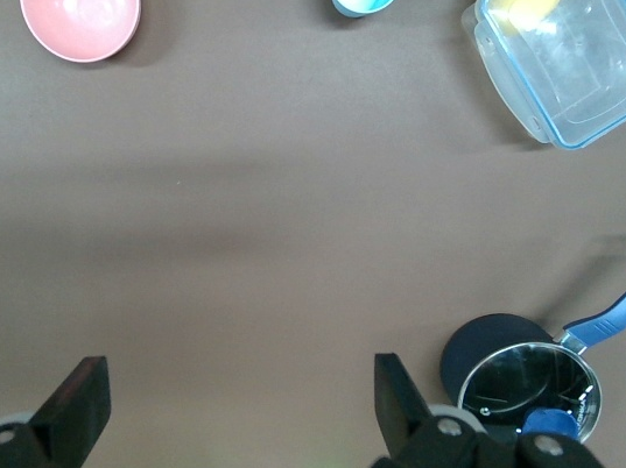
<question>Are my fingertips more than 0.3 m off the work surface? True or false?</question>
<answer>True</answer>
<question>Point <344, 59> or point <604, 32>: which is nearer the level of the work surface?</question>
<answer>point <344, 59></answer>
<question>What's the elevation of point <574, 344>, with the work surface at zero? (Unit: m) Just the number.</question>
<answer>0.069</answer>
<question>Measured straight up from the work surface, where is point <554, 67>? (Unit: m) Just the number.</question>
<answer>0.053</answer>
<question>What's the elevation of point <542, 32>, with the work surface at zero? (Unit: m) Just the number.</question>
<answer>0.051</answer>
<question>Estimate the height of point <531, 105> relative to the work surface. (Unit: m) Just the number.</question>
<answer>0.066</answer>
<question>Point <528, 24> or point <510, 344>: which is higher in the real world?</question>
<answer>point <510, 344></answer>
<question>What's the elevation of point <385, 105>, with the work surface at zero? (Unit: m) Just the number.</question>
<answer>0.000</answer>
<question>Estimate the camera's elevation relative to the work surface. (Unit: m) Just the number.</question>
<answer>0.577</answer>
